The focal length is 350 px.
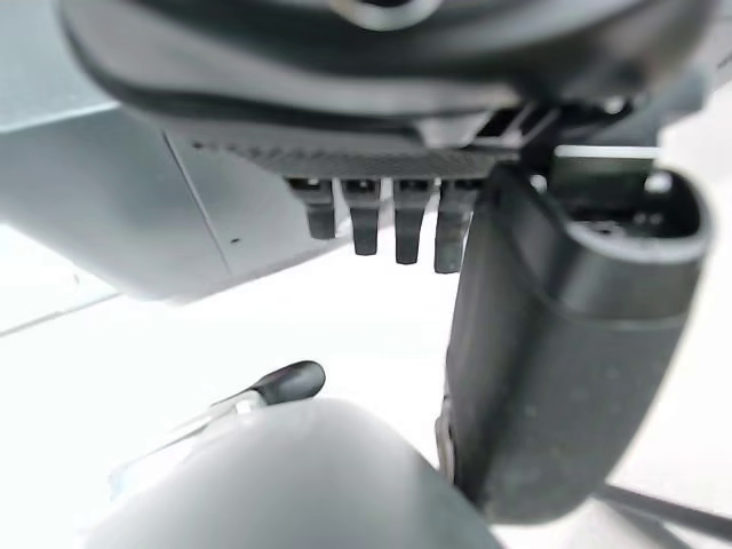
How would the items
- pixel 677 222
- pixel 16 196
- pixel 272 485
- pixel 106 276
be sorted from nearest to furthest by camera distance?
pixel 677 222, pixel 272 485, pixel 16 196, pixel 106 276

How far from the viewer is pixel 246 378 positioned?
0.54 m

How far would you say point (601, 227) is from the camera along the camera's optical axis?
6.2 cm

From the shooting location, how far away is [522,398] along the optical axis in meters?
0.06

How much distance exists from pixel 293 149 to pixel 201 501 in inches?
2.96

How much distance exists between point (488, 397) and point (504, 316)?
1.8 cm

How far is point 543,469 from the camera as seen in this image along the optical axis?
0.07 meters

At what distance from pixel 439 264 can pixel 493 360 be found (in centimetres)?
7.9

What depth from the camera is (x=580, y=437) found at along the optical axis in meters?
0.06

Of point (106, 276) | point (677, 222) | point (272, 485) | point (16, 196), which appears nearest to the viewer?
point (677, 222)

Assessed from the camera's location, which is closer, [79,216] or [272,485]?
[272,485]

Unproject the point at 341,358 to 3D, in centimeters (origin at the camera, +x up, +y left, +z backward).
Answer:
(-12.6, 6.6, -58.8)

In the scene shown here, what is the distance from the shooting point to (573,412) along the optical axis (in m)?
0.06

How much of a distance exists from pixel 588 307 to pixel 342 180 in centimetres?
7.4

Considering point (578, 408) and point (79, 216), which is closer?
point (578, 408)

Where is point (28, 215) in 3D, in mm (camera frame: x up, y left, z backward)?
(47, 244, -239)

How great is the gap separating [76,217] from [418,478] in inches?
12.07

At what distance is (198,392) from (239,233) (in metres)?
0.29

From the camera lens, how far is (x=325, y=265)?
626 mm

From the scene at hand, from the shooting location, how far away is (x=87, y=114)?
19.2 cm

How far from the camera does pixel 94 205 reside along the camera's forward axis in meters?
0.25

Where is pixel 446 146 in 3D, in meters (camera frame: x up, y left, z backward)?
(0.024, -0.012, -0.061)
